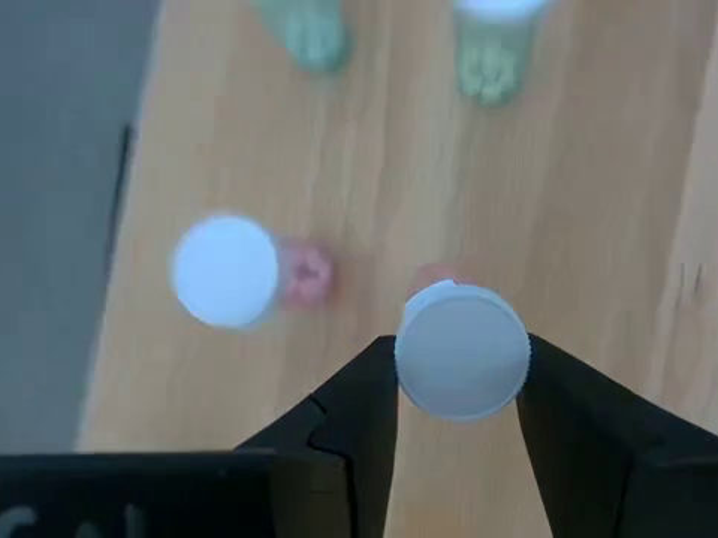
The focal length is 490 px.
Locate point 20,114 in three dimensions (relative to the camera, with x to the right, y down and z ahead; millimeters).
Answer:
(-863, -397, 1336)

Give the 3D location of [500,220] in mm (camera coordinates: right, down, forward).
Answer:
(48, -17, 162)

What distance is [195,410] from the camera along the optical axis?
0.599 feet

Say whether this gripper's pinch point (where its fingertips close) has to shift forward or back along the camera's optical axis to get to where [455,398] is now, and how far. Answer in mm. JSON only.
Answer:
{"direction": "back", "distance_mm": 18}

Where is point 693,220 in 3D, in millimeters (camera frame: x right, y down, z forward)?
(207, -30, 278)

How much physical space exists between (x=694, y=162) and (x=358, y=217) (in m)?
0.239

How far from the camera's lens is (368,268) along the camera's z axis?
6.71 inches

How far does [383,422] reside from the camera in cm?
8.0

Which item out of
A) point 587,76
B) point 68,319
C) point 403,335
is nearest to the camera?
point 403,335

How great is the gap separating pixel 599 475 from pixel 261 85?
0.541 feet

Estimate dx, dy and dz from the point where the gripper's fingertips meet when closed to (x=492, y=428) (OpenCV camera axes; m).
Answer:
(0.024, 0.034, 0.053)

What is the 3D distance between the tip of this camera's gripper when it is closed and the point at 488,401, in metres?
0.019

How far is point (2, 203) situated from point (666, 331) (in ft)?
5.068

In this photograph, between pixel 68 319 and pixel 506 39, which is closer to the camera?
pixel 506 39

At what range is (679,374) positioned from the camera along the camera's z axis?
0.912 ft

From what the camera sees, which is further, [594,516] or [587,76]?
[587,76]

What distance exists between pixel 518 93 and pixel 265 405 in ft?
0.462

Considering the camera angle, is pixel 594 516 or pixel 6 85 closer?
pixel 594 516

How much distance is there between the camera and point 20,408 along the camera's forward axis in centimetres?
132.4

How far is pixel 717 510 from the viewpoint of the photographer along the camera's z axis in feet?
0.134

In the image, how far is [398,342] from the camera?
9.0 cm

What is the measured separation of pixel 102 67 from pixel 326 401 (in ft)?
4.827

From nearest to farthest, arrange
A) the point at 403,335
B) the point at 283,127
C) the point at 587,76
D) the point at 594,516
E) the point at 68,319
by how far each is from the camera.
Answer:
the point at 594,516 < the point at 403,335 < the point at 587,76 < the point at 283,127 < the point at 68,319

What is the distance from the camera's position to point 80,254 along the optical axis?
1.293m

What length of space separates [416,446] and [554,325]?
63 mm

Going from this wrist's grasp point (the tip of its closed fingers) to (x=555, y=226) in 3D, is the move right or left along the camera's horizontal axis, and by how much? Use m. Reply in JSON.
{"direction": "right", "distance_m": 0.045}

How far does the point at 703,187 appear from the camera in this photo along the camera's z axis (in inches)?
10.91
